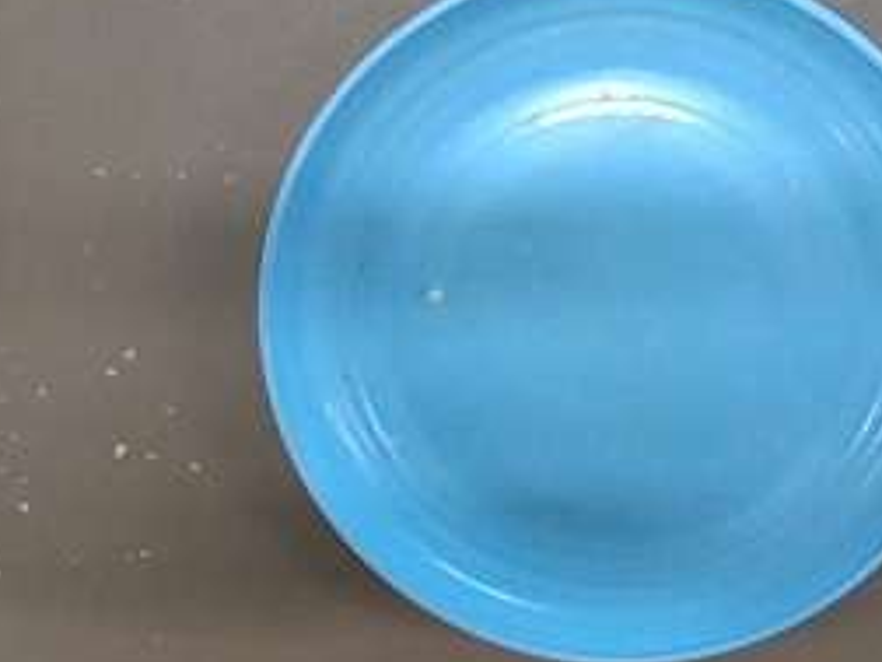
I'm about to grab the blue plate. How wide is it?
About 0.197 m

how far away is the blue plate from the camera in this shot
About 0.385 m

